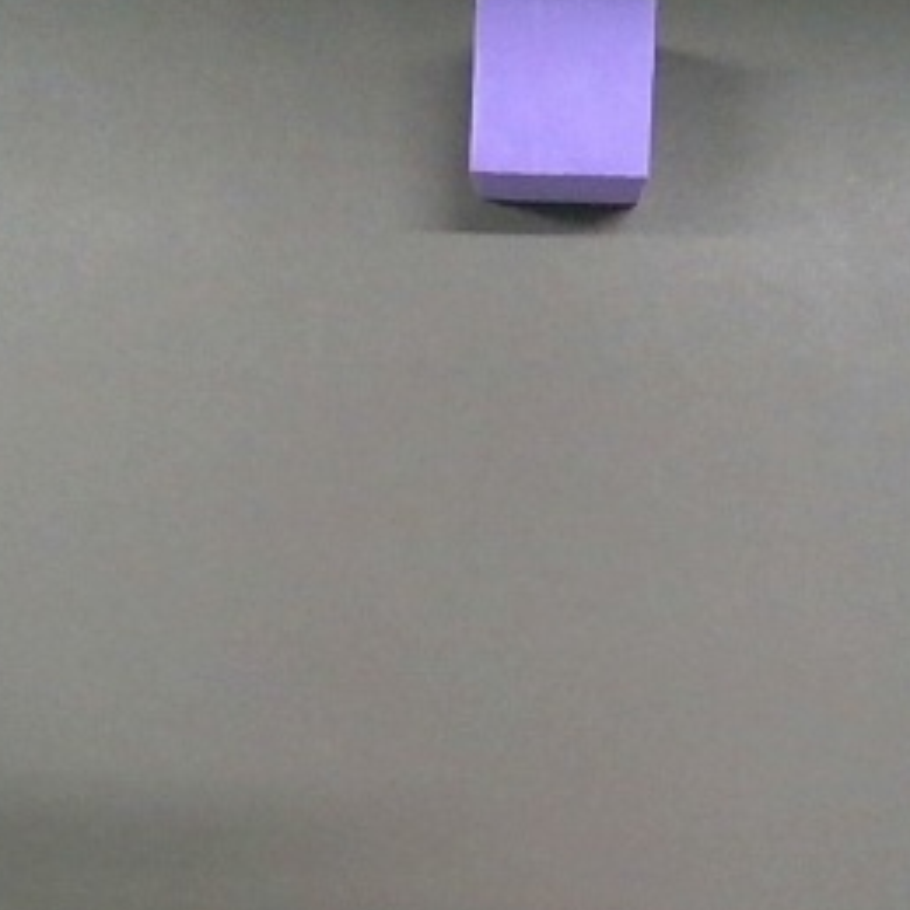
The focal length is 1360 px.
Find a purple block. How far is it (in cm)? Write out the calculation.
Position in the image: (565, 57)
Edge pixels: (475, 94), (653, 100)
Size in pixels = √((653 − 475)² + (100 − 94)²) = 178 px
True size ≈ 6.1 cm
Depth = focal length × true size ÷ size in pixels = 1360 × 6.1 ÷ 178 = 46.6 cm
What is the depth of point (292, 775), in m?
0.558
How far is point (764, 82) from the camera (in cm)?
51.3
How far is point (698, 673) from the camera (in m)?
0.547
